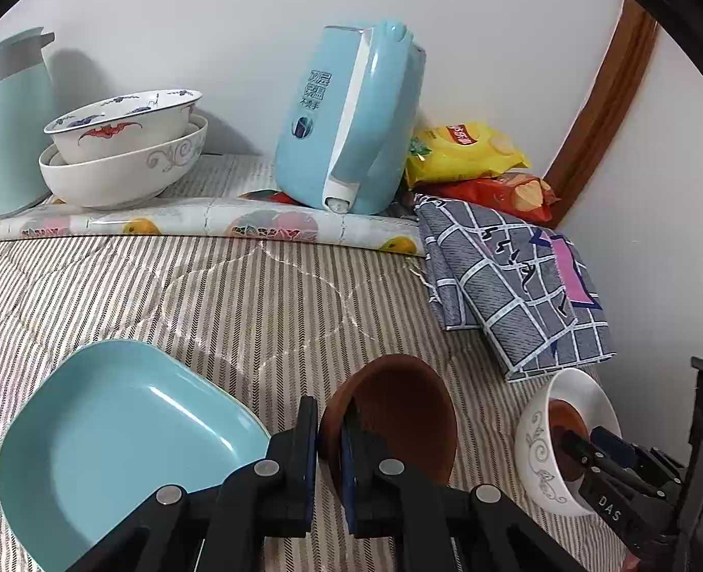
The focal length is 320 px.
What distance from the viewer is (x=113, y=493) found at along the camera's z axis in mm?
104

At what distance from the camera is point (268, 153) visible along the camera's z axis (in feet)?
1.357

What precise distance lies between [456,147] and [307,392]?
346 mm

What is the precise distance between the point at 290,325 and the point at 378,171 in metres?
0.179

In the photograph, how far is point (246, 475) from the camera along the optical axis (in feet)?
0.222

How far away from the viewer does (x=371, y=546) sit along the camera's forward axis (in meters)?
0.140

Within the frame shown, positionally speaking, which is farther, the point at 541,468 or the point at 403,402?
the point at 541,468

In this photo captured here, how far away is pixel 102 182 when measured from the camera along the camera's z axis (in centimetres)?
19.8

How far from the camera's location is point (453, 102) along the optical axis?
402 mm

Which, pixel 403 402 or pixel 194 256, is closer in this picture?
pixel 403 402

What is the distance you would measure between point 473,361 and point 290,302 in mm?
167

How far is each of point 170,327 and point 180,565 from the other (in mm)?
189

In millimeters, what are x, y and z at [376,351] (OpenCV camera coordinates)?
(19, 50, 239)

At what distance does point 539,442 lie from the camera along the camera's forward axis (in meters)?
0.165

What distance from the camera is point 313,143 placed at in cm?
28.0

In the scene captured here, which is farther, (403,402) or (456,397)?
(456,397)

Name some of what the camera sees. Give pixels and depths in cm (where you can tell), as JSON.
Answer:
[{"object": "teal plate", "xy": [126, 447], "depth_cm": 12.4}, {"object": "brown bowl", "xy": [397, 416], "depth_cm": 13.7}, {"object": "blue jug", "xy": [14, 124]}, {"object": "kettle", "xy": [346, 119]}]

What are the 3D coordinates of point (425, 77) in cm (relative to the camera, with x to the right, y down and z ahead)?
(11.0, -30.1, 36.9)
